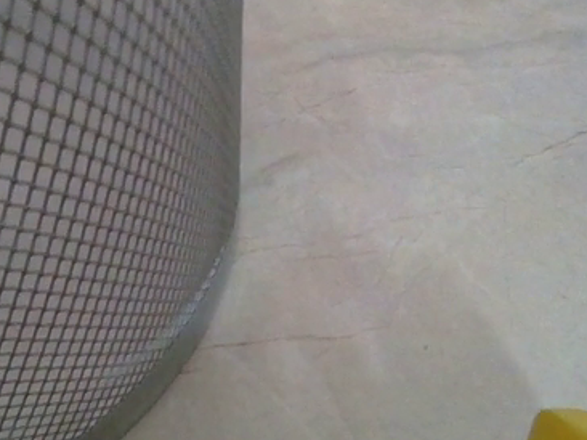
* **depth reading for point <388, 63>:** 251 mm
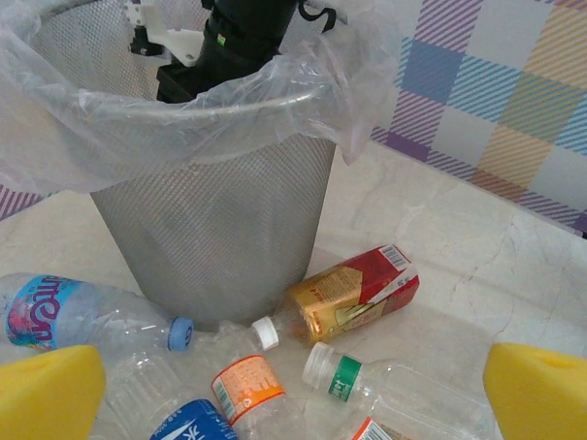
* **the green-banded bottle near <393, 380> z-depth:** 384 mm
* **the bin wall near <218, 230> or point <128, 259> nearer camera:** the bin wall near <218, 230>
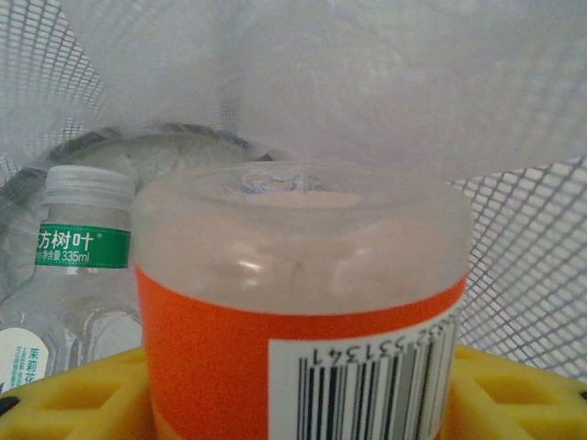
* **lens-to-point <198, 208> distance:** 55 mm
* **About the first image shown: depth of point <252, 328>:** 179 mm
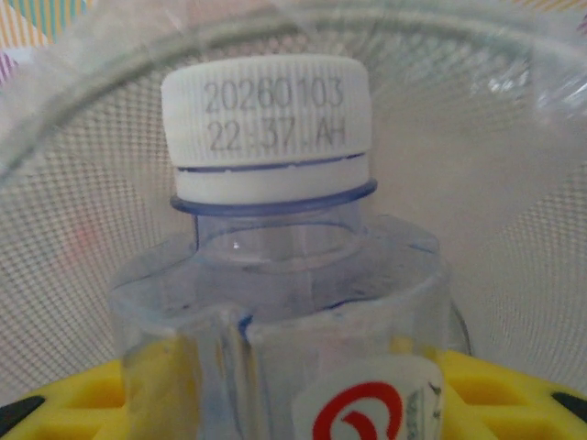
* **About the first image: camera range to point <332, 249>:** 196 mm
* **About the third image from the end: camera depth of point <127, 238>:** 324 mm
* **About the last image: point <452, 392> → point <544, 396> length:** 15 mm
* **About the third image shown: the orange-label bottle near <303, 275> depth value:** 45 mm
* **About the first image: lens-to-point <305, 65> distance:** 250 mm
